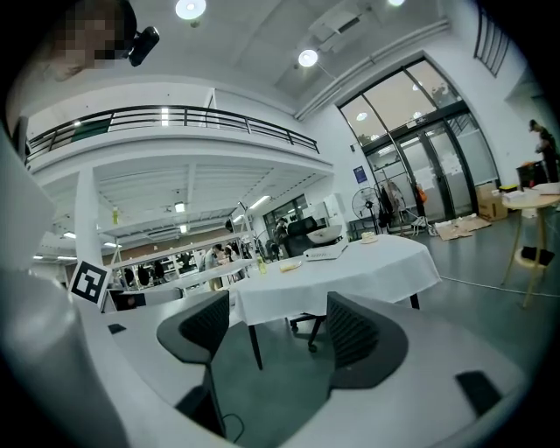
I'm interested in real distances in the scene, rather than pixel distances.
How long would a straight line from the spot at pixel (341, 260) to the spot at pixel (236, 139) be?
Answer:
2.24 m.
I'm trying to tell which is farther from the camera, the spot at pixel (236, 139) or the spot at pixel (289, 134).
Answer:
The spot at pixel (289, 134).
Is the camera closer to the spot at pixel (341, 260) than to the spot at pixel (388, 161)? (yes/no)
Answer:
Yes.
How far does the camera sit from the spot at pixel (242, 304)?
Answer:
0.77 m.
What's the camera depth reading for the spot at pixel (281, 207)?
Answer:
5.81 m.
